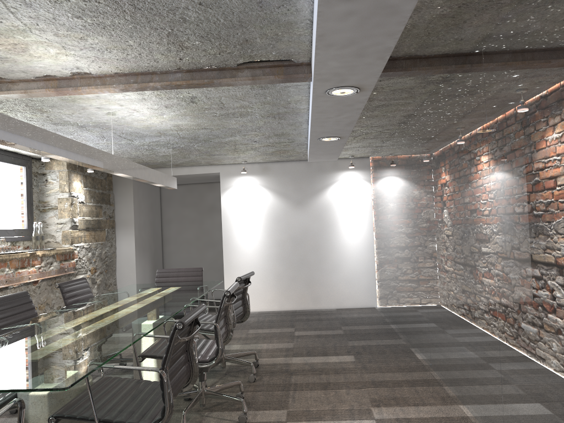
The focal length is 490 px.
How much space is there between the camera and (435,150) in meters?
3.56

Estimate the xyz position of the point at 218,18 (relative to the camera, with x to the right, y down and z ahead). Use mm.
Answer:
(-280, -857, 2168)

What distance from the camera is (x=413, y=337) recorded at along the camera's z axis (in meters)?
4.63

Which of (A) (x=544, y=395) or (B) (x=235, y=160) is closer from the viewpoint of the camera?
(A) (x=544, y=395)

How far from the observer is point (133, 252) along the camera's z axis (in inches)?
281

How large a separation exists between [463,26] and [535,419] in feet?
6.08

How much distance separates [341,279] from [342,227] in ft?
2.46

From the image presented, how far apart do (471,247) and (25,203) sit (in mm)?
4834

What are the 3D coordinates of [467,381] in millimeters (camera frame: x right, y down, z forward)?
(1169, 1069, 3073)

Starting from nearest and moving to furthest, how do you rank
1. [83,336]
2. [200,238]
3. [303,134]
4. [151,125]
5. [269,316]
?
1. [83,336]
2. [151,125]
3. [303,134]
4. [269,316]
5. [200,238]

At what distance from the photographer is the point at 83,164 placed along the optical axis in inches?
113

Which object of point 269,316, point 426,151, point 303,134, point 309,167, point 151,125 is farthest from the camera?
point 309,167

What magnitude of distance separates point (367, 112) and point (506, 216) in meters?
2.03

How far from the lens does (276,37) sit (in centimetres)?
241

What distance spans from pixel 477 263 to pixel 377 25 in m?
1.52

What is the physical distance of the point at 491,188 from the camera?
2.55 metres

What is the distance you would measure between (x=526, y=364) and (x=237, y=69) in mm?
2145

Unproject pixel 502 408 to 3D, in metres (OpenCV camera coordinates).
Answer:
(1.14, 1.03, 2.54)

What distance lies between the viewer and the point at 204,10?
208 centimetres

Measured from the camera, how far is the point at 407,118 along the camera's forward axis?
14.6ft

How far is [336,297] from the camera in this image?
698cm

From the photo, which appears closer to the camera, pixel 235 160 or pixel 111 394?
pixel 111 394

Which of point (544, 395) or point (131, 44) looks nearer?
point (544, 395)
